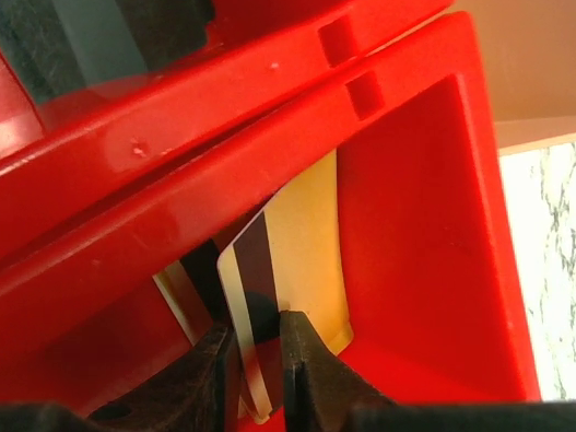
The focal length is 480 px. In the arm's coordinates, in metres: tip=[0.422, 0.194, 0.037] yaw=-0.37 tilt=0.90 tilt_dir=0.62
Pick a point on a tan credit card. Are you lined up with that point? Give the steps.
Tan credit card: at (279, 263)
Going straight down, the gripper lands at: (262, 318)
Gap right in the image ≈ 0.007 m
Gap up in the image ≈ 0.017 m
Image right, in the arm's axes = (cos(yaw), sin(yaw)) = (cos(-0.37), sin(-0.37)) = (0.932, -0.362)
Image up, in the arm's axes = (-sin(yaw), cos(yaw)) = (0.362, 0.932)
Move = gap right × image right + gap up × image up = 0.007 × (0.932, -0.362) + 0.017 × (0.362, 0.932) = (0.013, 0.013) m
Target = tip + move = (0.422, 0.194) + (0.013, 0.013) = (0.435, 0.207) m
Length of the move = √(0.013² + 0.013²) = 0.018 m
Lined up (within 0.02 m)? 0.018 < 0.02, so yes
